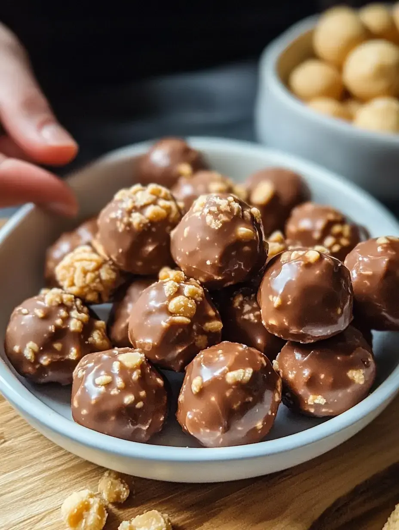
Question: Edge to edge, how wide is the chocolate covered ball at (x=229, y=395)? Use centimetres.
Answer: My estimate is 3.0 centimetres.

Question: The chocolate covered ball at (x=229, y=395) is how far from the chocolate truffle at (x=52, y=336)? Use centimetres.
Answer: Straight line: 6.1 centimetres.

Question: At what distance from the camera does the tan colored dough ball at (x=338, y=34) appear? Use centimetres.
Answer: Looks like 39.1 centimetres.

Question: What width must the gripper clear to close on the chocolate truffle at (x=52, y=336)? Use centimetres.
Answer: Best guess: 2.9 centimetres.

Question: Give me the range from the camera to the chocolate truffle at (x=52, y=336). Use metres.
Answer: It's about 0.275 metres away.

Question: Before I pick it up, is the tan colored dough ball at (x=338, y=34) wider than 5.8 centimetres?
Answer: No.

